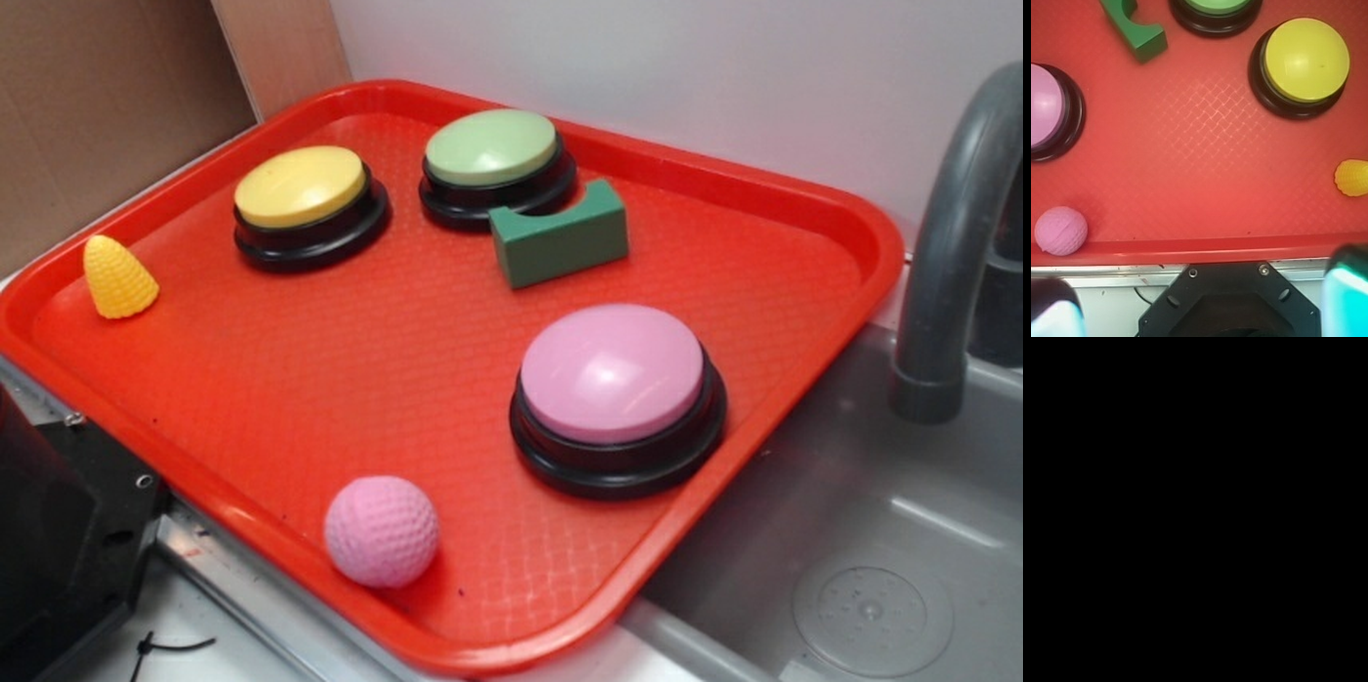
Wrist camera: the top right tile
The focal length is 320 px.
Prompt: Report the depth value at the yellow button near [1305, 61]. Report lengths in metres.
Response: 0.282m

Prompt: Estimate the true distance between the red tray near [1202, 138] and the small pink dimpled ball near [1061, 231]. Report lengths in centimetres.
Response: 15.2cm

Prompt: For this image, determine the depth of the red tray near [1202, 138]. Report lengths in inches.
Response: 12.4in

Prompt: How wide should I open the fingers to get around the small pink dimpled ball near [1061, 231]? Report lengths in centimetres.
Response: 4.3cm

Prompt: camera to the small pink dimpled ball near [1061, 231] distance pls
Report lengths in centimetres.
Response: 26.4cm

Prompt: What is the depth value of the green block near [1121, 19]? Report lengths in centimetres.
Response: 28.9cm

